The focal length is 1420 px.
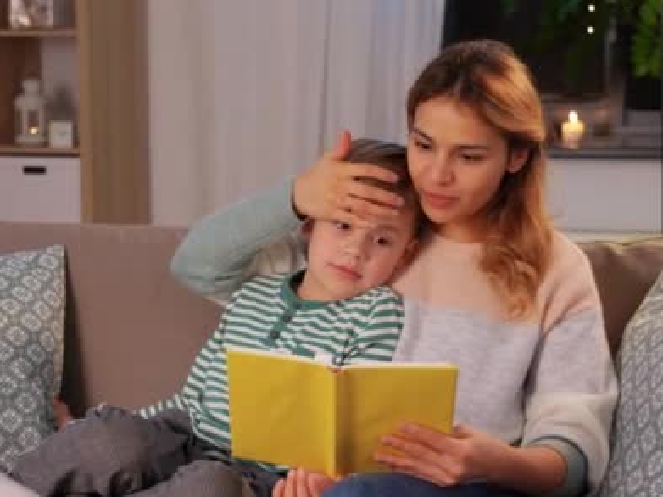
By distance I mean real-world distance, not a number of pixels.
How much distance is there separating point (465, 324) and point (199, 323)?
490 millimetres

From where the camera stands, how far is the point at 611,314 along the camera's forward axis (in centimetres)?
201

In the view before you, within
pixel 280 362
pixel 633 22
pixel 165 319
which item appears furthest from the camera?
pixel 633 22

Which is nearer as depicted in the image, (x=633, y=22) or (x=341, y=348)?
(x=341, y=348)

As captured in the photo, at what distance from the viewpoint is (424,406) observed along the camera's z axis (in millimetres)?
1564

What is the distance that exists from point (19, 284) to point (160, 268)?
0.21m

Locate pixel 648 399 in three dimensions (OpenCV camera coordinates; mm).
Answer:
(382, 182, 1715)

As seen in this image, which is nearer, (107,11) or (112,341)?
(112,341)

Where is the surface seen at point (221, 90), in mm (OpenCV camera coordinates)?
(-306, -438, 3952)

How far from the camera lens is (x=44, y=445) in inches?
73.7

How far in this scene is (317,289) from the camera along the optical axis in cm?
193

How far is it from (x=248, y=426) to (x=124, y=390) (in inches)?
22.5

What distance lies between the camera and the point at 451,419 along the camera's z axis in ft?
5.17

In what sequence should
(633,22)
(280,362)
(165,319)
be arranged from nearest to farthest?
(280,362)
(165,319)
(633,22)

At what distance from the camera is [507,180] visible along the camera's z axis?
6.24 feet

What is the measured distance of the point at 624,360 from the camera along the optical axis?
1.85 meters

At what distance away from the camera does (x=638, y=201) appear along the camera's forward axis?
3623 mm

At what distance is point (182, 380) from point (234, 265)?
24 centimetres

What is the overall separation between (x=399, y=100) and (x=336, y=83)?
0.60 feet

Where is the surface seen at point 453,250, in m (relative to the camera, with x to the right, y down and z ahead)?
(0.16, 0.00, 1.90)

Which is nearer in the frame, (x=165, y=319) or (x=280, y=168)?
(x=165, y=319)

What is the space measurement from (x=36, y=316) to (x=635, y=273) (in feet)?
2.91

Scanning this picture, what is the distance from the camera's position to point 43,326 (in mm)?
2141
